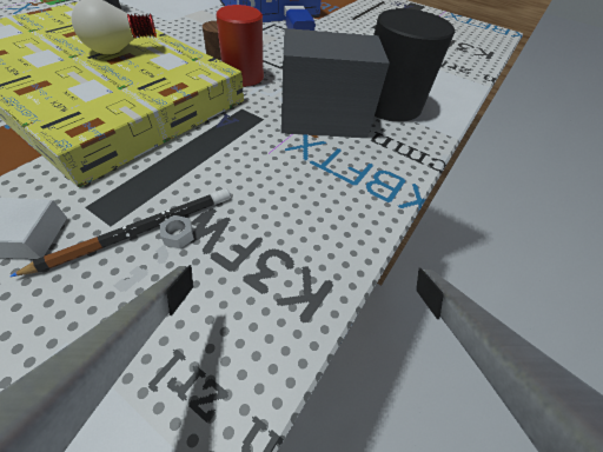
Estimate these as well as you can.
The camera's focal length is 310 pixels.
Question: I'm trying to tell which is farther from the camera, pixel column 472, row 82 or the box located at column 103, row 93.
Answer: pixel column 472, row 82

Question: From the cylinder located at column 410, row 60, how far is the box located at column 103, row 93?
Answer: 22.2 centimetres

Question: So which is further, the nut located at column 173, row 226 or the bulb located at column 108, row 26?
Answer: the bulb

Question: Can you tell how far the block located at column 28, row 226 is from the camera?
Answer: 15.7 centimetres

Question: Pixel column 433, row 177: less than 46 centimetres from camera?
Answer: yes

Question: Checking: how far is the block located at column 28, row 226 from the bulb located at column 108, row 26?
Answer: 16.4 centimetres

